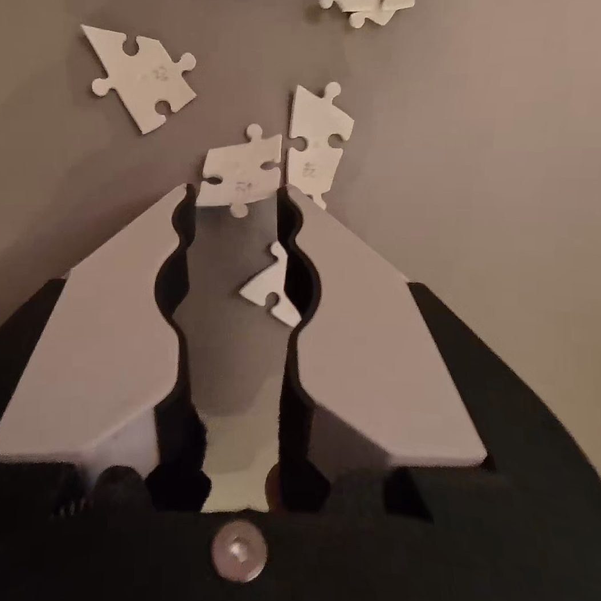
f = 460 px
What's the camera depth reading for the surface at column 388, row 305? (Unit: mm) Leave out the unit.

93

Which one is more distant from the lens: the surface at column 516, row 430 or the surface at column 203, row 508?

surface at column 203, row 508

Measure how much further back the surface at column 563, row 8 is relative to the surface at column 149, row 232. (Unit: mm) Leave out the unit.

78

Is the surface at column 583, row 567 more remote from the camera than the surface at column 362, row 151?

no

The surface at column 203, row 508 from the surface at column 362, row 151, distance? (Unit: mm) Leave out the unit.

147

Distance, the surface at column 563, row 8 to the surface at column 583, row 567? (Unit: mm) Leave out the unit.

200

